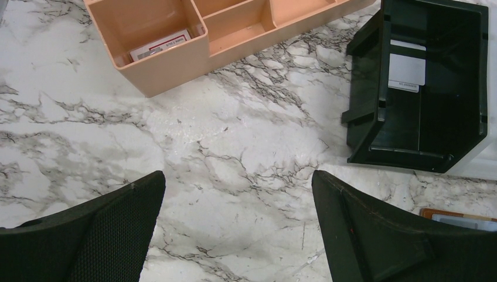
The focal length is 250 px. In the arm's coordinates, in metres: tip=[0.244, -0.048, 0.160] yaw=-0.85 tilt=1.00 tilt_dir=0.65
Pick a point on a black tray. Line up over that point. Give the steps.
Black tray: at (428, 130)
Where the gripper would land: (229, 175)
Error right in the picture ≈ 0.252 m
Error up in the picture ≈ 0.055 m
Picture right, in the arm's axes = (cos(yaw), sin(yaw)) = (cos(-0.85), sin(-0.85)) = (0.660, -0.751)
Picture up, in the arm's axes = (-sin(yaw), cos(yaw)) = (0.751, 0.660)
Move = error right × picture right + error up × picture up = 0.252 × (0.660, -0.751) + 0.055 × (0.751, 0.660) = (0.208, -0.153) m
Target = tip + move = (0.244, -0.048) + (0.208, -0.153) = (0.452, -0.201) m
Length of the move = √(0.208² + (-0.153)²) = 0.258 m
Lined up to begin with (within 0.02 m)? 0.258 ≥ 0.02, so no
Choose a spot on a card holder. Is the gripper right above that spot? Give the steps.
Card holder: at (460, 218)
Where the gripper would land: (229, 175)
Error right in the picture ≈ 0.295 m
Error up in the picture ≈ -0.057 m
Picture right, in the arm's axes = (cos(yaw), sin(yaw)) = (cos(-0.85), sin(-0.85)) = (0.660, -0.751)
Picture up, in the arm's axes = (-sin(yaw), cos(yaw)) = (0.751, 0.660)
Move = error right × picture right + error up × picture up = 0.295 × (0.660, -0.751) + (-0.057) × (0.751, 0.660) = (0.152, -0.259) m
Target = tip + move = (0.244, -0.048) + (0.152, -0.259) = (0.396, -0.307) m
Length of the move = √(0.152² + (-0.259)²) = 0.300 m
Lined up (within 0.02 m)? 0.300 ≥ 0.02, so no
